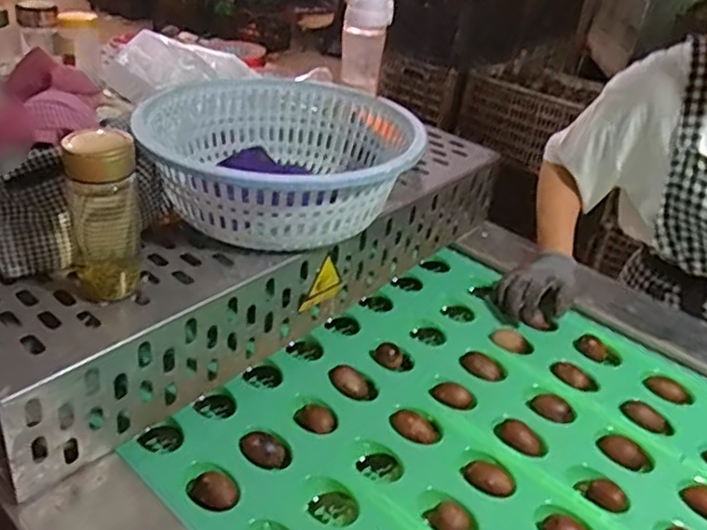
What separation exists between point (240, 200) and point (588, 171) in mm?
601

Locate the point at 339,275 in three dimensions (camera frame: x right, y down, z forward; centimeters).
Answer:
(-2.0, 1.3, 89.7)

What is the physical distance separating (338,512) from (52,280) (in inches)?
15.87

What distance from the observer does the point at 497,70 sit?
6.634 ft

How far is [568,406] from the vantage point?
869 mm

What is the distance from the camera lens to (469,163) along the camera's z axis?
3.597 ft

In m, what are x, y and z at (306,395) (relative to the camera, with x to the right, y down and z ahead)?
(-0.061, 0.165, 0.843)

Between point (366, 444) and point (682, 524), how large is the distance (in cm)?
34.4

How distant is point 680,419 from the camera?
0.877 metres

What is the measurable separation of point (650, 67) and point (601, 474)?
54.9cm

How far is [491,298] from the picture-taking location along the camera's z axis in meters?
1.060

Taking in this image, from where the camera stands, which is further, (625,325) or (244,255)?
(625,325)

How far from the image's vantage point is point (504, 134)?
1.895 m

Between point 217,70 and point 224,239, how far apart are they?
0.356 m

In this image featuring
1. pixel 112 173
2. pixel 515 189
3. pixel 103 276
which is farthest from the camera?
pixel 515 189

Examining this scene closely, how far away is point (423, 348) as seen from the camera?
3.115 feet

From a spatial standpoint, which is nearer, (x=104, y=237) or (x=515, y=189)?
(x=104, y=237)

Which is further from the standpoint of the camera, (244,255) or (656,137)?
(656,137)

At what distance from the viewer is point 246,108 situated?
38.07 inches

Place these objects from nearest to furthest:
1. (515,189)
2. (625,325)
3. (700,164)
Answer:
(700,164) → (625,325) → (515,189)

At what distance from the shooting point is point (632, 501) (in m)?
0.768

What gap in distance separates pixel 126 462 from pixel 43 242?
0.823ft

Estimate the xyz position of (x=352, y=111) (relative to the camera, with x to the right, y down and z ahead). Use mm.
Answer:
(-2, -234, 974)
